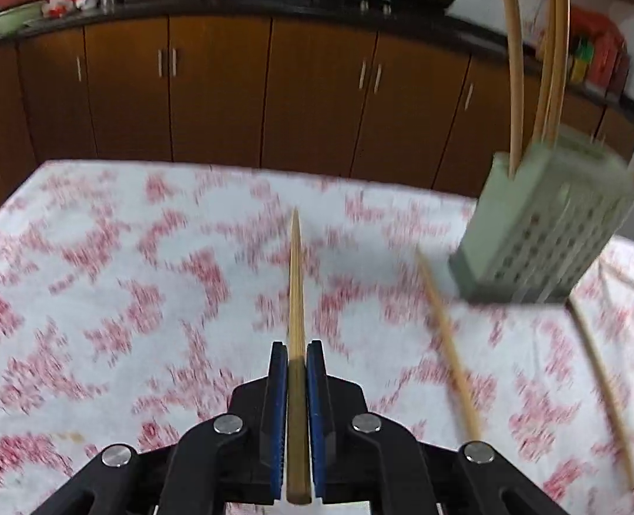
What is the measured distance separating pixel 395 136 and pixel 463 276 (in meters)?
1.204

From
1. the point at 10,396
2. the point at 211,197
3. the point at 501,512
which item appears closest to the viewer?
the point at 501,512

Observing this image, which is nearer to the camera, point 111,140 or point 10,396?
point 10,396

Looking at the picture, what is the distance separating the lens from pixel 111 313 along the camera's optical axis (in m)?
0.209

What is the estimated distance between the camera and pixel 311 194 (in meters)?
0.339

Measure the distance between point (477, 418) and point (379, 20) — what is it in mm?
1269

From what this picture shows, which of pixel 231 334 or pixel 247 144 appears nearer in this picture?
pixel 231 334

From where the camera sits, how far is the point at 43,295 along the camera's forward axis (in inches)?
7.97

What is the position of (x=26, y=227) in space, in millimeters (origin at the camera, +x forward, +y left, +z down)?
(249, 261, -28)

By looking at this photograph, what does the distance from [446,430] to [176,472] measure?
174 millimetres

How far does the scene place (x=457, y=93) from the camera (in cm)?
123.1

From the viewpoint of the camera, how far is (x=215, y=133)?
1329mm

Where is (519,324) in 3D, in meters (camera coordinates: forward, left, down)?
(0.259, -0.165, 0.053)

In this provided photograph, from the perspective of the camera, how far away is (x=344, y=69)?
1.177 m

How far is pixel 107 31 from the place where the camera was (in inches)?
38.94

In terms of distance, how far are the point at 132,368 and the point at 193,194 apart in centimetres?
18.0

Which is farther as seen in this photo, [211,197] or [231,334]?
[211,197]

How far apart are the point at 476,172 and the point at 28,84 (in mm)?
2021

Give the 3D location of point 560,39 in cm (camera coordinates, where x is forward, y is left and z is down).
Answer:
(12.9, -12.7, -11.2)

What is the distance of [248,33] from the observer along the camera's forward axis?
3.521ft

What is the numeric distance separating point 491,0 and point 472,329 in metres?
1.961

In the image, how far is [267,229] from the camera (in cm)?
29.4

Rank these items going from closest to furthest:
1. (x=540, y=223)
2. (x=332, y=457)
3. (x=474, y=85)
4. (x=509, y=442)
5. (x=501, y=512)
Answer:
(x=501, y=512), (x=332, y=457), (x=509, y=442), (x=540, y=223), (x=474, y=85)
